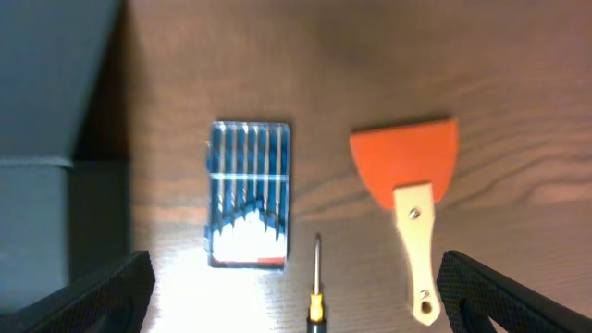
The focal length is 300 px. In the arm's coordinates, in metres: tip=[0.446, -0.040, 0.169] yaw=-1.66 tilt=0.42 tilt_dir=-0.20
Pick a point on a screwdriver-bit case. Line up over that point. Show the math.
Screwdriver-bit case: at (250, 144)
Going straight down, the gripper lands at: (284, 200)
Gap right in the image: about -0.032 m
Gap up in the image: about 0.051 m
Image right, in the arm's axes = (cos(yaw), sin(yaw)) = (cos(-1.66), sin(-1.66)) = (-0.089, -0.996)
Image up, in the arm's axes = (-sin(yaw), cos(yaw)) = (0.996, -0.089)
Move = gap right * image right + gap up * image up = -0.032 * (-0.089, -0.996) + 0.051 * (0.996, -0.089) = (0.054, 0.027) m
Goal = tip + move = (0.446, -0.040) + (0.054, 0.027) = (0.500, -0.013) m
Length of the move = sqrt(0.054^2 + 0.027^2) = 0.060 m
Lined up before the move (within 0.02 m)? 0.060 >= 0.02, so no
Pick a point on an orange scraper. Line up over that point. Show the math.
Orange scraper: at (403, 155)
Going straight down, the gripper lands at: (284, 200)
Gap right in the image: about 0.107 m
Gap up in the image: about 0.042 m
Image right, in the arm's axes = (cos(yaw), sin(yaw)) = (cos(-1.66), sin(-1.66)) = (-0.089, -0.996)
Image up, in the arm's axes = (-sin(yaw), cos(yaw)) = (0.996, -0.089)
Move = gap right * image right + gap up * image up = 0.107 * (-0.089, -0.996) + 0.042 * (0.996, -0.089) = (0.032, -0.110) m
Goal = tip + move = (0.446, -0.040) + (0.032, -0.110) = (0.478, -0.150) m
Length of the move = sqrt(0.032^2 + (-0.110)^2) = 0.115 m
Lined up before the move (within 0.02 m)? 0.115 >= 0.02, so no
